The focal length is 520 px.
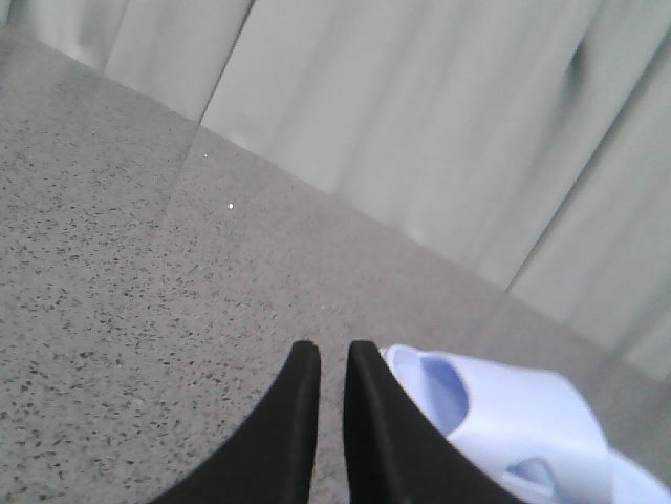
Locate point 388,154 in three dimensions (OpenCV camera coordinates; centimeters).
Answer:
(6.3, -9.1, 61.8)

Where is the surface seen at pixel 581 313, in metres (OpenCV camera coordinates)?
(0.317, 0.106, 0.673)

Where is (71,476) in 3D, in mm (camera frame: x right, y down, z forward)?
(-88, 82, 174)

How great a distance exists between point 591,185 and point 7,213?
58.7cm

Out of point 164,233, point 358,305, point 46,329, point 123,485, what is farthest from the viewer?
point 358,305

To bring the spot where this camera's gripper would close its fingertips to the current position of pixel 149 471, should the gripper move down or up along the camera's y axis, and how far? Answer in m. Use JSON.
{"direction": "down", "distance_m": 0.055}

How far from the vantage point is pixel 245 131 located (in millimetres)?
612

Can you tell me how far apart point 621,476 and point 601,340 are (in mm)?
421

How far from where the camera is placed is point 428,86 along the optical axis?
0.589 meters

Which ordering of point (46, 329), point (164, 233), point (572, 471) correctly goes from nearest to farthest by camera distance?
1. point (46, 329)
2. point (572, 471)
3. point (164, 233)

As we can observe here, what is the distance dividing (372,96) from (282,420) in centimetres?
55.0

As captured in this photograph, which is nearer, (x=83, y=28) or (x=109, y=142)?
(x=109, y=142)

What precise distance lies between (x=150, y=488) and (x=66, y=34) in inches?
22.08

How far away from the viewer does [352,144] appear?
615 mm

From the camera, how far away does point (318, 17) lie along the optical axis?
570mm

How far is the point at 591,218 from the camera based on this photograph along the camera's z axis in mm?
630

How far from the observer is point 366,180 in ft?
2.063

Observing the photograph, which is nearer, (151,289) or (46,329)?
(46,329)

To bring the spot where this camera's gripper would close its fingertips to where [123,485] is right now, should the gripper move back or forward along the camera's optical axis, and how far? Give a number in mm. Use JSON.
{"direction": "forward", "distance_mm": 64}

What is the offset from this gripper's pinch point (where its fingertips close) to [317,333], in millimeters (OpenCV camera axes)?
(-12, 33, 218)

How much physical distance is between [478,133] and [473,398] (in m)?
0.398

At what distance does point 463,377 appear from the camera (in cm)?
29.0

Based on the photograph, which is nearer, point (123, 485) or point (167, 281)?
point (123, 485)

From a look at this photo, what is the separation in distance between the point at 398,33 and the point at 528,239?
0.962 ft

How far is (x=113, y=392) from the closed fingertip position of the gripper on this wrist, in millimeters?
136

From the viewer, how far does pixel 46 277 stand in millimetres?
252

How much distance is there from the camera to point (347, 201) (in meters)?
0.638
